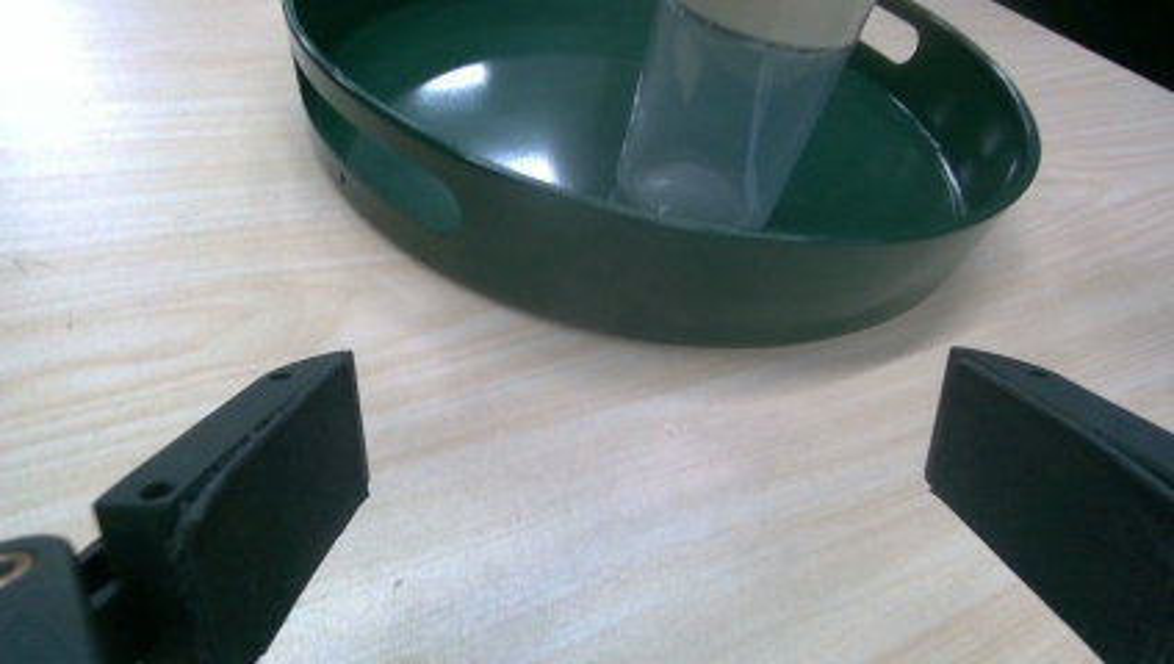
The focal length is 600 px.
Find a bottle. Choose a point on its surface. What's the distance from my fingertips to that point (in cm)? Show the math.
Where the fingertips would meet: at (638, 372), depth: about 11.4 cm
Bottle: at (748, 56), depth: about 16.9 cm
Forward = object depth - fingertip depth = 16.9 - 11.4 = 5.5 cm
Right of the fingertips: about 3.6 cm
Down from the fingertips: about -8.5 cm
Straight-line distance = sqrt(forward^2 + right^2 + down^2) = sqrt(5.5^2 + 3.6^2 + (-8.5)^2) = 10.7 cm
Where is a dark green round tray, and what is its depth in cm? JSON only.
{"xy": [466, 92], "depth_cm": 27.7}
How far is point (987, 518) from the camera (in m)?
0.082
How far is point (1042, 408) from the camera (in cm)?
7.3
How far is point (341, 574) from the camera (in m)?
0.133
